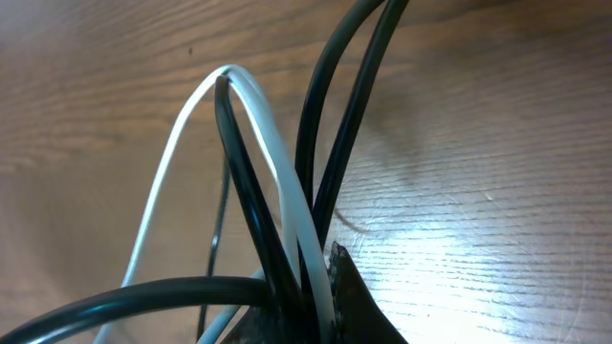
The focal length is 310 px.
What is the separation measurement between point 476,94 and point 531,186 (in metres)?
0.06

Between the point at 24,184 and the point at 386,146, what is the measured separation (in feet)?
1.58

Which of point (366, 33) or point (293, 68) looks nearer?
point (366, 33)

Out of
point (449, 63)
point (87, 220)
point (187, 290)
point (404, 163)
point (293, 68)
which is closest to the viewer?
point (187, 290)

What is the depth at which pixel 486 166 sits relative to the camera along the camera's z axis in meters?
0.17

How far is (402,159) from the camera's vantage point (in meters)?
0.19

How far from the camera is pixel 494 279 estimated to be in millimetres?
182

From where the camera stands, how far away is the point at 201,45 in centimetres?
24.2

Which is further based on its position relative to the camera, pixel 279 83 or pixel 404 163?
pixel 279 83

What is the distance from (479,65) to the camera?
0.17 m

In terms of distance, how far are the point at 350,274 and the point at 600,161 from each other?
154mm

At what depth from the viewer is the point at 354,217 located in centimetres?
21.4

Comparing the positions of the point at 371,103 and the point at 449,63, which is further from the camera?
the point at 371,103

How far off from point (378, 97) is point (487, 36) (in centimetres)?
6.4

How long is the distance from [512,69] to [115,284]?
1.412 feet

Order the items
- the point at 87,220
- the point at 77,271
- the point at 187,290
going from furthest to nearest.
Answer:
1. the point at 77,271
2. the point at 87,220
3. the point at 187,290

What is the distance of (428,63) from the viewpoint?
0.17 m

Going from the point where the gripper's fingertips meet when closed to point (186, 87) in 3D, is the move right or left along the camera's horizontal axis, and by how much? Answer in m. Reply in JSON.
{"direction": "left", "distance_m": 0.096}

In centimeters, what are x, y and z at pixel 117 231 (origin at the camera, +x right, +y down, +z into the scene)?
(-20.5, 6.8, 34.0)

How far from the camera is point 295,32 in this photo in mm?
207

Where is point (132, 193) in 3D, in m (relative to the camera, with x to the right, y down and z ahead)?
(-0.174, 0.023, 0.315)

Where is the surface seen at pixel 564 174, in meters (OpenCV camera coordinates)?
(0.134, 0.002, 0.158)

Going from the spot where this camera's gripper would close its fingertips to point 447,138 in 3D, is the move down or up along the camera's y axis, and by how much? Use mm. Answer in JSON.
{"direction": "up", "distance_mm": 54}

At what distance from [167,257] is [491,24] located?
0.32 m

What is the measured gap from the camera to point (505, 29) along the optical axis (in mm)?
157

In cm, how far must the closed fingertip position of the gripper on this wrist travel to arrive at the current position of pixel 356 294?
2.8

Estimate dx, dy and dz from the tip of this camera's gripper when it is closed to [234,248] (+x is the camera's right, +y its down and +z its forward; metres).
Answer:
(-0.059, 0.033, 0.173)
